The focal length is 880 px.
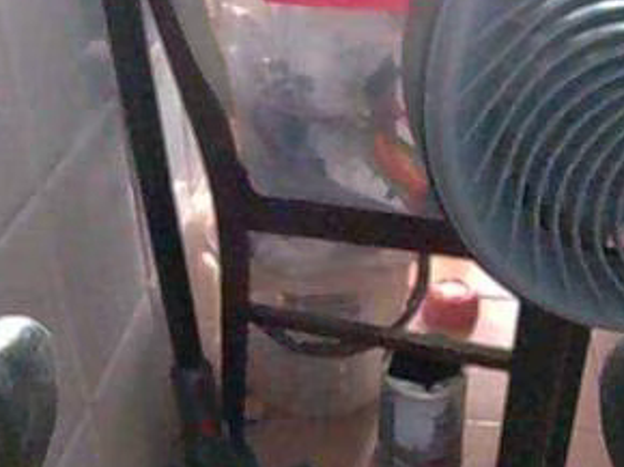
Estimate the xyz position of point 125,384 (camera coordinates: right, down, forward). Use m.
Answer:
(-0.181, 0.147, 0.841)

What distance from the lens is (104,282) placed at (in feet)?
2.569

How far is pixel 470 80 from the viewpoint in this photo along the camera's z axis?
35.9 cm

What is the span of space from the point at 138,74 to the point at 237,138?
0.102 meters

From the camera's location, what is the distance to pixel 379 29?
650 millimetres

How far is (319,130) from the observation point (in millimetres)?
742

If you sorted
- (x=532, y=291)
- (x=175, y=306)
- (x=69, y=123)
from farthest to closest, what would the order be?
(x=175, y=306)
(x=69, y=123)
(x=532, y=291)

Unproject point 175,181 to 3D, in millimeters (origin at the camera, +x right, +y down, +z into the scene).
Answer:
(-128, -47, 826)

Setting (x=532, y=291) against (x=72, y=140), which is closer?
(x=532, y=291)

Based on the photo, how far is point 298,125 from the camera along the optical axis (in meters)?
0.749

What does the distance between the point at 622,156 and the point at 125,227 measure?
1.760 feet

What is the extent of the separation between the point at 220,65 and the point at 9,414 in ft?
2.240

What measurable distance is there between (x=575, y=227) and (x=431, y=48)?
10.3 cm

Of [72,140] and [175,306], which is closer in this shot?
[72,140]

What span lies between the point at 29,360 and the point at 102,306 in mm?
712

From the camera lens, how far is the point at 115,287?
80.5 cm

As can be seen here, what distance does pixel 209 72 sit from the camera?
75.8 cm

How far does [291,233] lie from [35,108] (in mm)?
273

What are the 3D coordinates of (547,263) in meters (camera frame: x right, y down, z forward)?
(0.104, 0.014, 0.396)

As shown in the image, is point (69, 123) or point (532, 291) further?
point (69, 123)

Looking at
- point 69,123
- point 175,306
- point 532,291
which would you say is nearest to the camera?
point 532,291

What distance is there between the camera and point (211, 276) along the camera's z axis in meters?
0.931

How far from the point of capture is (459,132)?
0.367m
